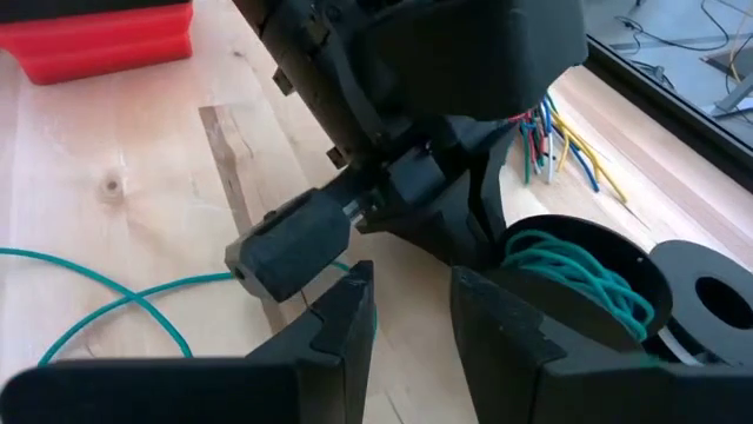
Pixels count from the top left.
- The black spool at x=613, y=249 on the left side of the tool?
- Nope.
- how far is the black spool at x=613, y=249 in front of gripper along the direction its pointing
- 39 mm.
